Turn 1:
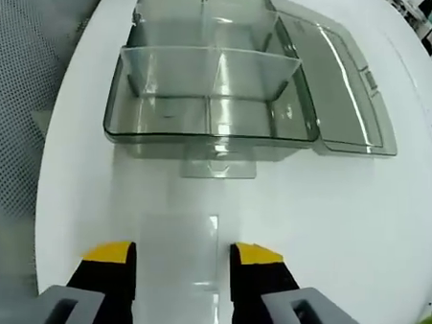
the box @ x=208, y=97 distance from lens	149 millimetres
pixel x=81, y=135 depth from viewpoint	129 millimetres
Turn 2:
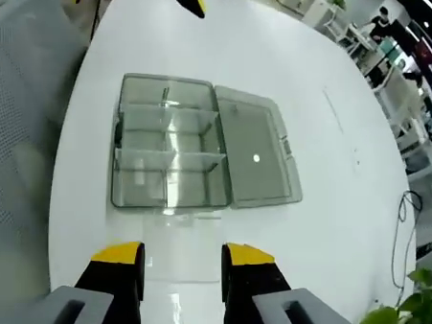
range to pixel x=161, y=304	173 millimetres
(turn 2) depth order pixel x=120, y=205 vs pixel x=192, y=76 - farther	Pixel x=192, y=76
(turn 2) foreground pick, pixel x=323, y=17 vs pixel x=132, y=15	Pixel x=132, y=15
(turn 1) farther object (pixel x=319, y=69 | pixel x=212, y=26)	Pixel x=212, y=26
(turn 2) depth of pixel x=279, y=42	503 millimetres
